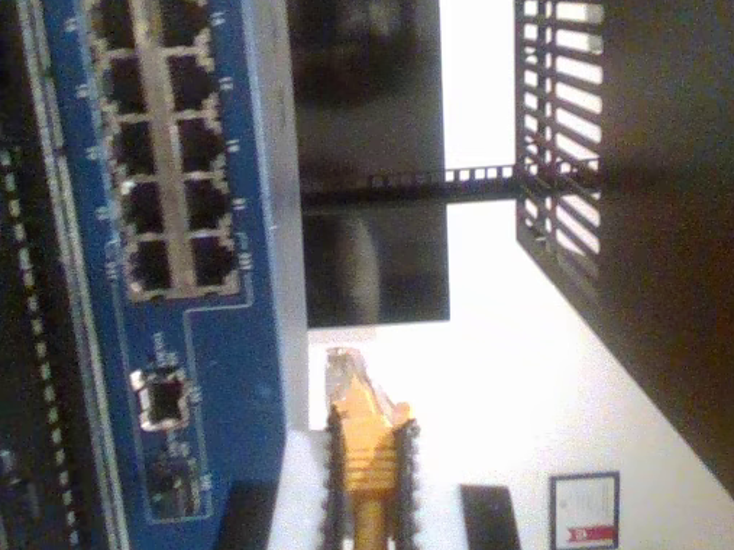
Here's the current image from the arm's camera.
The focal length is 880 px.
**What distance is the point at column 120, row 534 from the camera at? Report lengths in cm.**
~23.1 cm

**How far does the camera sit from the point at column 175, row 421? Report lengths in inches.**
~8.8 in

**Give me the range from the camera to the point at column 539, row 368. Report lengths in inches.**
~125.6 in

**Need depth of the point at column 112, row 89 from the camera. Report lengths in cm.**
~19.7 cm

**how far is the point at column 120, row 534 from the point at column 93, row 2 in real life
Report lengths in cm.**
~13.2 cm

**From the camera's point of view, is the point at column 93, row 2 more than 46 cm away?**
no

